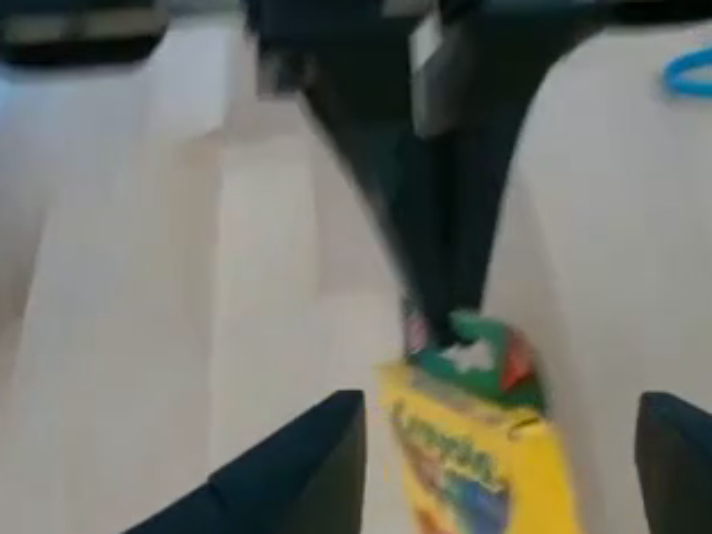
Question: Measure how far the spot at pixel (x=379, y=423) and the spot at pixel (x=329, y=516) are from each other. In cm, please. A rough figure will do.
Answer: ~19 cm

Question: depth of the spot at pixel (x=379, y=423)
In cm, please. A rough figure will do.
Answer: ~27 cm

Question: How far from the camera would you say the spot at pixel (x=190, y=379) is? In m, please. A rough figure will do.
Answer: ~0.31 m

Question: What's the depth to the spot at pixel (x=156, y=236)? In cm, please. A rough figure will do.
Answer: ~36 cm

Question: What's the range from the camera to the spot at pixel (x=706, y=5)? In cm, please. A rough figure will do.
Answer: ~19 cm

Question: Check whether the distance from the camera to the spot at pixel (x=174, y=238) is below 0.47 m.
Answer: Yes

